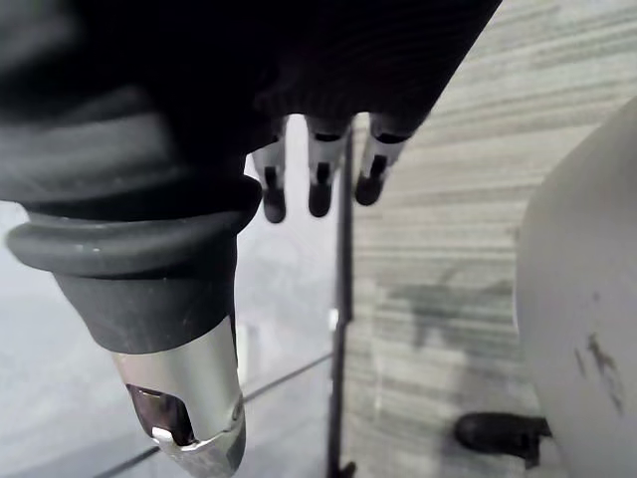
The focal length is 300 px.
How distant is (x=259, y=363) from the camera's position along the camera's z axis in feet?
1.509

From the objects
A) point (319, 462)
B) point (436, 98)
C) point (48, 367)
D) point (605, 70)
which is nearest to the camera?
point (436, 98)

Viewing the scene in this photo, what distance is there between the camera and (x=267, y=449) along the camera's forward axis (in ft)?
1.581

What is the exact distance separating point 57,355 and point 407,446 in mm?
634

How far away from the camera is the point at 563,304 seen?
0.135 m

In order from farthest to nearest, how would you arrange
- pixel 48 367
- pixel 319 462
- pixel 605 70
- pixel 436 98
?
pixel 319 462 → pixel 605 70 → pixel 48 367 → pixel 436 98

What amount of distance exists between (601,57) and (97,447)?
84.5 centimetres

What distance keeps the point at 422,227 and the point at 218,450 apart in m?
0.595

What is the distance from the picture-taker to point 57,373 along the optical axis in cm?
25.2

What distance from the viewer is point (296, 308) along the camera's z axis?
543 millimetres

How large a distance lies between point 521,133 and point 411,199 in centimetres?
21.1

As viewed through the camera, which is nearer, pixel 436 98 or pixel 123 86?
pixel 123 86

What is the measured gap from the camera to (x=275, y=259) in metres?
0.491

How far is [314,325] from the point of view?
59.5 cm

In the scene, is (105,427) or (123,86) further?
(105,427)

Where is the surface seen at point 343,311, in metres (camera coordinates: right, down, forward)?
(0.076, 0.141, 0.691)

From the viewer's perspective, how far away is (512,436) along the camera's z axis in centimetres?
51.3

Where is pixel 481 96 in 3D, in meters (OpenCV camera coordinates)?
(0.316, -0.286, 0.558)

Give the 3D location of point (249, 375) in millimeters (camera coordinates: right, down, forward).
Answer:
(-91, 186, 443)

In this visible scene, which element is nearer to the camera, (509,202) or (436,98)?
(436,98)

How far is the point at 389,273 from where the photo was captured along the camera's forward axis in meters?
0.647

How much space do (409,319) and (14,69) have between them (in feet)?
2.150

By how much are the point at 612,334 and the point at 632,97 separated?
1.849 ft
